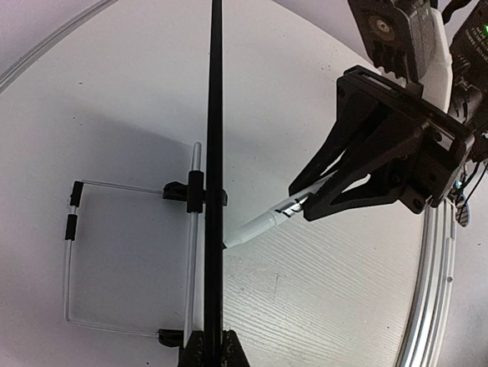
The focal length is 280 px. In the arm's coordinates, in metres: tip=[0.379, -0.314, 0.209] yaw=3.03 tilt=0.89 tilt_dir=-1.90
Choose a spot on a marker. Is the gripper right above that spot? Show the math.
Marker: pixel (291, 206)
Spot straight below the gripper: (168, 322)
Offset right in the image ≈ 0.047 m
Offset up in the image ≈ 0.064 m
Image right, in the arm's axes = (cos(yaw), sin(yaw)) = (cos(3.03), sin(3.03)) = (-0.994, 0.111)
Image up, in the arm's axes = (-sin(yaw), cos(yaw)) = (-0.111, -0.994)
Move = offset right * image right + offset up * image up = 0.047 * (-0.994, 0.111) + 0.064 * (-0.111, -0.994) = (-0.054, -0.058) m
New position = tip + move = (0.379, -0.314) + (-0.054, -0.058) = (0.325, -0.372) m
Distance to move = sqrt((-0.054)^2 + (-0.058)^2) = 0.079 m
Lined up (within 0.02 m)? 0.079 >= 0.02, so no
